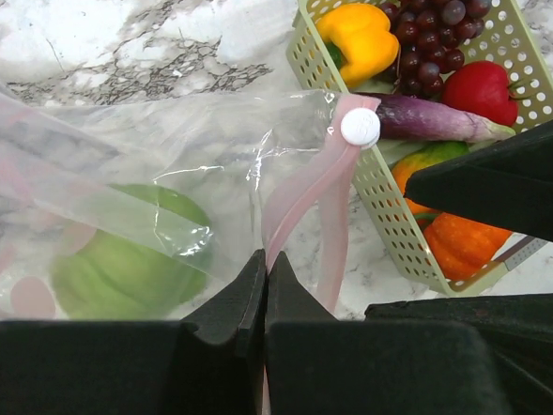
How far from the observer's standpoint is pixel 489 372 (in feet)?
0.10

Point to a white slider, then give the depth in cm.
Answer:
[360, 126], 14.8 cm

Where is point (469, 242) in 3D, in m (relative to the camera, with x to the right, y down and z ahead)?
(0.154, 0.028, 0.288)

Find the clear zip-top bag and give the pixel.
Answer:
(172, 161)

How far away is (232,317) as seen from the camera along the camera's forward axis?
8.1 centimetres

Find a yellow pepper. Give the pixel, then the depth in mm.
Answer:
(360,38), 314 mm

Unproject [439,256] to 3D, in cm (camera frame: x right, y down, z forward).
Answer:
(13.7, 4.1, 30.2)

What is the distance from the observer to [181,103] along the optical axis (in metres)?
0.35

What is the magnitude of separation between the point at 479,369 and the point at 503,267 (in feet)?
1.14

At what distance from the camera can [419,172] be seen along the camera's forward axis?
17.5 centimetres

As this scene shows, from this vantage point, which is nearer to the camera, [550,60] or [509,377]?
[509,377]

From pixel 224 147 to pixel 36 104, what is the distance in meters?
0.16

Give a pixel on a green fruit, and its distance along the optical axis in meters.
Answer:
[125,263], 0.320 meters

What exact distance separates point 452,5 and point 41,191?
1.318ft

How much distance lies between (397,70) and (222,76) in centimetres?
17.3

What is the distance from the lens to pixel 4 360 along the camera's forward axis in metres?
0.03

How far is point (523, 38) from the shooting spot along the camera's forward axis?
0.35 m

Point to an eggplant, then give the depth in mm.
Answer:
(435, 121), 339 mm

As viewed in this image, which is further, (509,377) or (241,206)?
(241,206)

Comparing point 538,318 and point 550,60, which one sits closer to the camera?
point 538,318

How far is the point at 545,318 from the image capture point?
89mm

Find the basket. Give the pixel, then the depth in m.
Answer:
[316,71], 0.326 m

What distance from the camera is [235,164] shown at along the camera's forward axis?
360 millimetres
